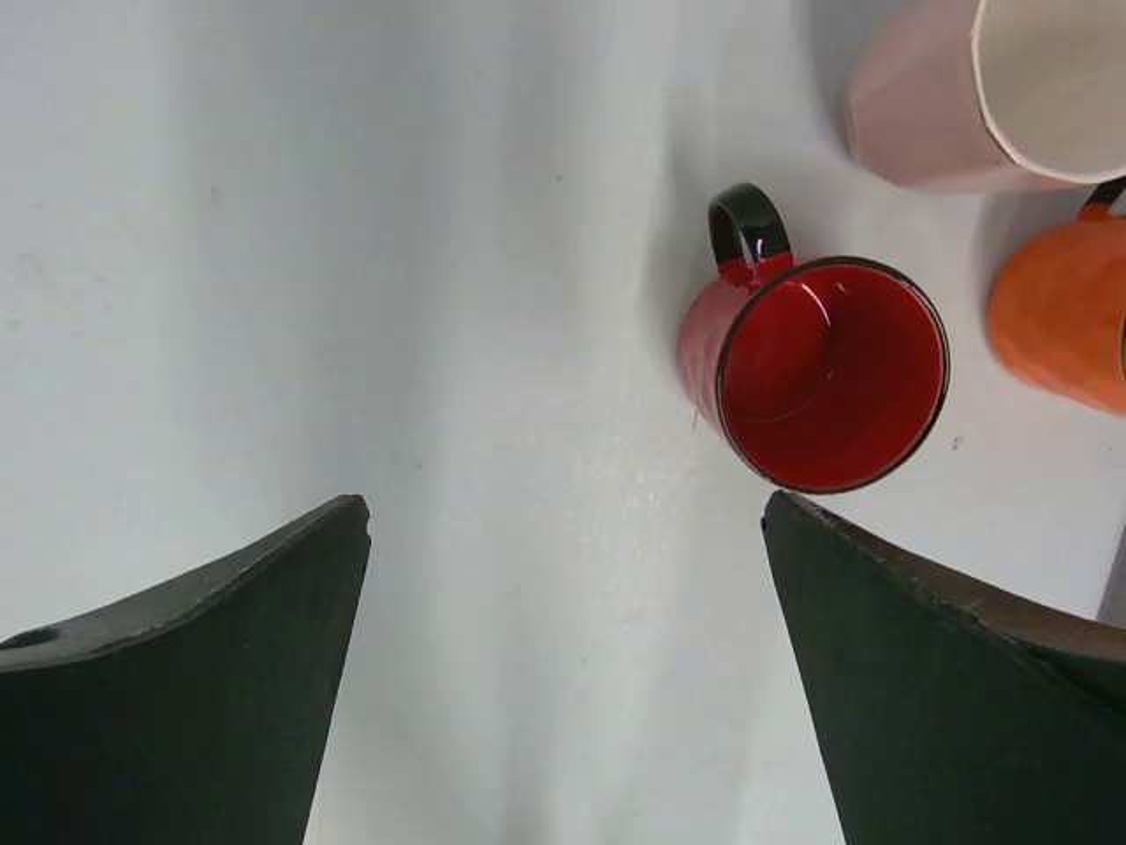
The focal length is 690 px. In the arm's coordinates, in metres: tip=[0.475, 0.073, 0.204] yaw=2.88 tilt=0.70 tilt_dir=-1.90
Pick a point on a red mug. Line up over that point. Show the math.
Red mug: pixel (815, 361)
Spot straight below the gripper: (548, 388)
Error right in the image ≈ 0.126 m
Error up in the image ≈ 0.012 m
Image right, in the arm's axes = (cos(yaw), sin(yaw)) = (cos(2.88), sin(2.88)) = (-0.966, 0.259)
Image up, in the arm's axes = (-sin(yaw), cos(yaw)) = (-0.259, -0.966)
Move = error right × image right + error up × image up = 0.126 × (-0.966, 0.259) + 0.012 × (-0.259, -0.966) = (-0.125, 0.021) m
Goal = tip + move = (0.475, 0.073) + (-0.125, 0.021) = (0.350, 0.094) m
Distance to move = √((-0.125)² + 0.021²) = 0.127 m
Lined up before the move (within 0.02 m)? 0.127 ≥ 0.02, so no
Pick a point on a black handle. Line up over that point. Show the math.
Black handle: pixel (745, 215)
Spot straight below the gripper: (548, 388)
Error right in the image ≈ 0.069 m
Error up in the image ≈ 0.071 m
Image right, in the arm's axes = (cos(yaw), sin(yaw)) = (cos(2.88), sin(2.88)) = (-0.966, 0.259)
Image up, in the arm's axes = (-sin(yaw), cos(yaw)) = (-0.259, -0.966)
Move = error right × image right + error up × image up = 0.069 × (-0.966, 0.259) + 0.071 × (-0.259, -0.966) = (-0.085, -0.051) m
Goal = tip + move = (0.475, 0.073) + (-0.085, -0.051) = (0.390, 0.022) m
Distance to move = √((-0.085)² + (-0.051)²) = 0.099 m
Lined up before the move (within 0.02 m)? 0.099 ≥ 0.02, so no
